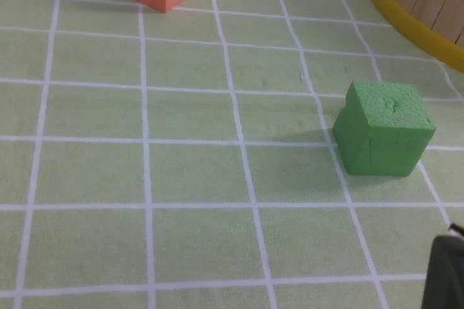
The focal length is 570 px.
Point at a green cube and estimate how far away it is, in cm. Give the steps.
Pixel: (383, 130)
Edge pixels: (333, 126), (434, 132)
Size in the image = √((434 − 333)² + (132 − 126)²) = 101 px
Physical size ≈ 5.1 cm
Distance = focal length × physical size / size in the image = 570 × 5.1 / 101 = 28.8 cm
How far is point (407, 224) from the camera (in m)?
0.27
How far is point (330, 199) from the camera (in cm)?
26.7
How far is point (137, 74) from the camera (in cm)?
30.1
